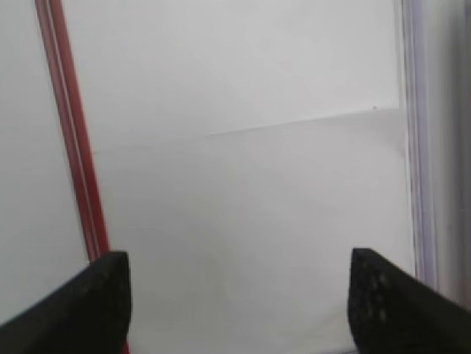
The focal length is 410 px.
**Check whether the red strip at (95, 211) lies right of the TCP. Reply YES or NO.**
NO

